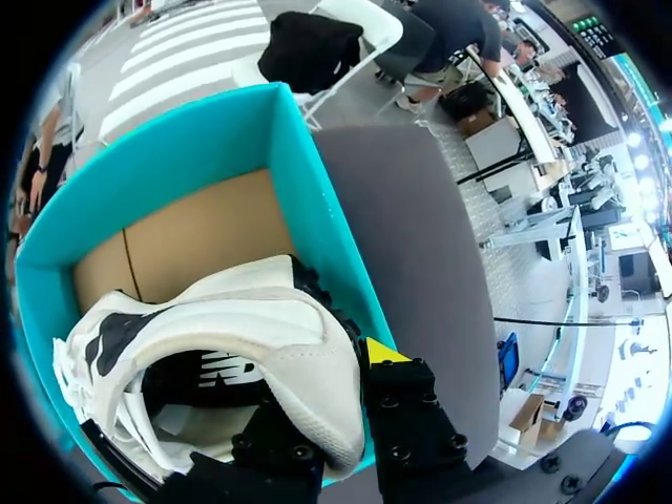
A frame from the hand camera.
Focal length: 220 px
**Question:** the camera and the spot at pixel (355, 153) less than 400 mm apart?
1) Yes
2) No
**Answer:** 1) Yes

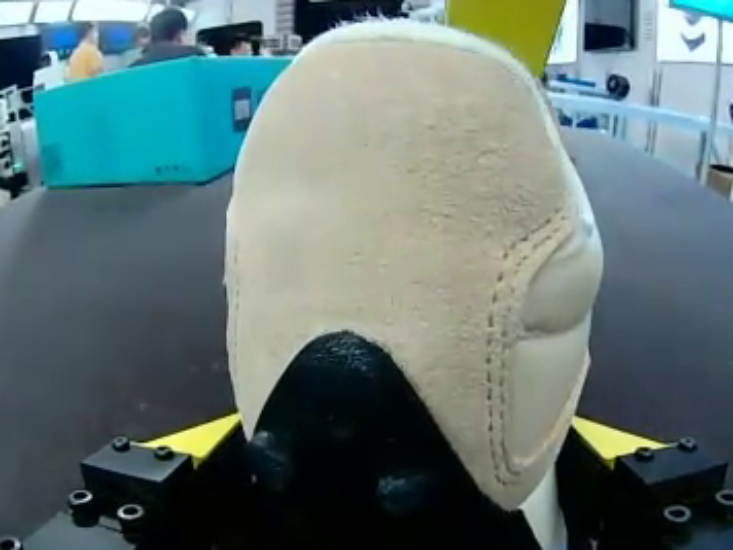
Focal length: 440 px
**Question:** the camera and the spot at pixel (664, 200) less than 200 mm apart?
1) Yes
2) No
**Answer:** 2) No

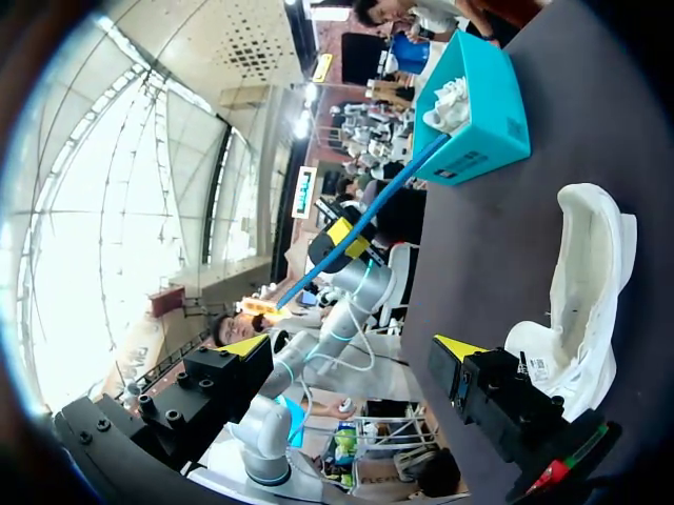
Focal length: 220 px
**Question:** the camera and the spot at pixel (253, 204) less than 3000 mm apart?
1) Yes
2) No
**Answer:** 2) No

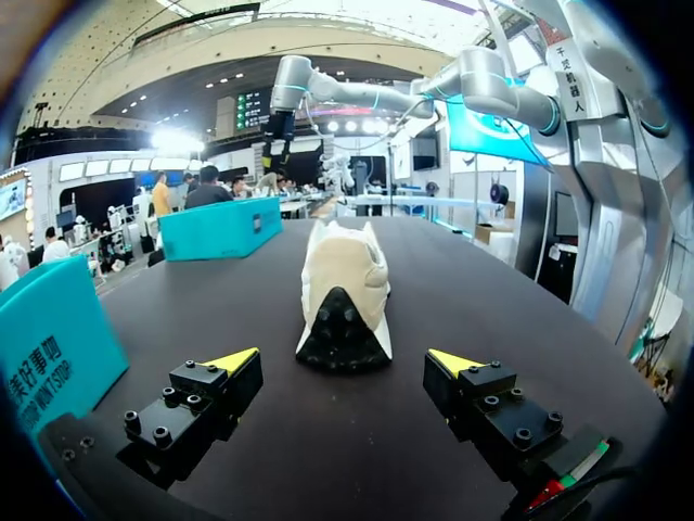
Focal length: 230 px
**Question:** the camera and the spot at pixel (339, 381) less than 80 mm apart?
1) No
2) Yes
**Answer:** 1) No

